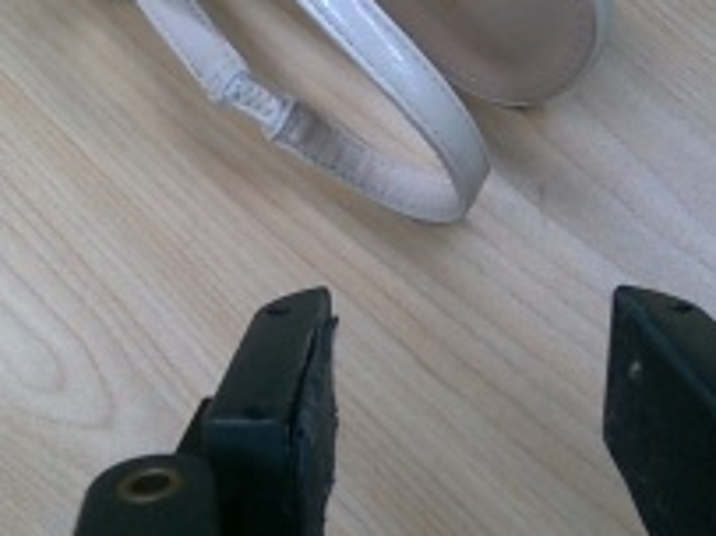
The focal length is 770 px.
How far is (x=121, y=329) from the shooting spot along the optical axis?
6.87 inches

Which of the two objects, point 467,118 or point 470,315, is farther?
point 470,315

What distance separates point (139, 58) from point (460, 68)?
0.249 feet

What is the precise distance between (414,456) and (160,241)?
75mm

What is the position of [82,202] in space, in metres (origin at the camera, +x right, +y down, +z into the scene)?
(-0.063, -0.015, 0.180)

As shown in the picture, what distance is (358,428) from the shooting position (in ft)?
0.550

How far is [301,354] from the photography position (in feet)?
0.284

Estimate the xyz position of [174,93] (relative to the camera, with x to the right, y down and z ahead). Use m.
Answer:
(-0.043, -0.041, 0.184)

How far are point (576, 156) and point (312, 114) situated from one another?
6.2 cm

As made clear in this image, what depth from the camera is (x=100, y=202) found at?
0.180m

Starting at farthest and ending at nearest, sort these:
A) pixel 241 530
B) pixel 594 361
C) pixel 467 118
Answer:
pixel 594 361 > pixel 467 118 > pixel 241 530

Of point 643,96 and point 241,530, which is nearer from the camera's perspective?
point 241,530

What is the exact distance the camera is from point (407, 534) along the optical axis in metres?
0.163

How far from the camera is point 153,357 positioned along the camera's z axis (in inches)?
6.81

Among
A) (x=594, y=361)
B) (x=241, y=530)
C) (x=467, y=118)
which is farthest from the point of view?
(x=594, y=361)

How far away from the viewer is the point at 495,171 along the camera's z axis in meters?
0.177

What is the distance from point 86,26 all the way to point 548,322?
0.424 feet

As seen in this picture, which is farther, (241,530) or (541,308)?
(541,308)

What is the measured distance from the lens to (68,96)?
18.5cm

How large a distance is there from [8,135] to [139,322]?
54mm

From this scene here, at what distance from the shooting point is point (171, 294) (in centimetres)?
17.5

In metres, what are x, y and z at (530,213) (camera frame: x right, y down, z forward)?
(0.040, -0.013, 0.174)
